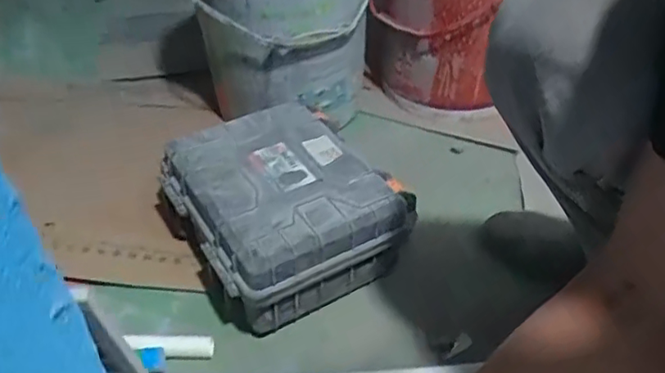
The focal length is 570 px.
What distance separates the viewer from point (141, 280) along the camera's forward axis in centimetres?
78.0

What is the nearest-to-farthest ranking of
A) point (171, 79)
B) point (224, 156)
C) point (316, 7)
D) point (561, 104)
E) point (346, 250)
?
point (561, 104) → point (346, 250) → point (224, 156) → point (316, 7) → point (171, 79)

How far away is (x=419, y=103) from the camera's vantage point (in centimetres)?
108.5

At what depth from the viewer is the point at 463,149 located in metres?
1.021

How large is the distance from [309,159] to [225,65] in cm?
33.1

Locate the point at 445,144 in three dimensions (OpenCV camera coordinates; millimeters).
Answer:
(201, -75, 1026)

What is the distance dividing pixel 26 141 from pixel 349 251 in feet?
2.774

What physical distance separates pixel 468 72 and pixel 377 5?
0.805 feet

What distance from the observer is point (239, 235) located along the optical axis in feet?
2.171

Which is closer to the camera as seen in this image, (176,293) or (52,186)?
(176,293)

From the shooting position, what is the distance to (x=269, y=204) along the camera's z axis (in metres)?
0.704

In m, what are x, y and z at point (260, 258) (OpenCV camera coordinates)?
(-0.080, 0.080, 0.642)

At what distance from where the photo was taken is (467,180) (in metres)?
1.007

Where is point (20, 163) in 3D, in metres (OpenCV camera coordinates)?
(-0.680, -0.051, 1.248)

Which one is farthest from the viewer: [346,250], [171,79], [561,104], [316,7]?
[171,79]

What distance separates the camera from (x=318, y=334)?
735mm

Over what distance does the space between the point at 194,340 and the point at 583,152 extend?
0.505m

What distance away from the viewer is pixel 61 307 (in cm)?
23.8

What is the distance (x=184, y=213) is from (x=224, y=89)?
37.1 cm

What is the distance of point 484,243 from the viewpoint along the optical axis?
0.793 meters

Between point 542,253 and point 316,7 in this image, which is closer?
point 542,253

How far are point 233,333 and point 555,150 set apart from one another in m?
0.476

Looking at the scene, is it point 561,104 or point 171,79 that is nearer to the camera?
point 561,104
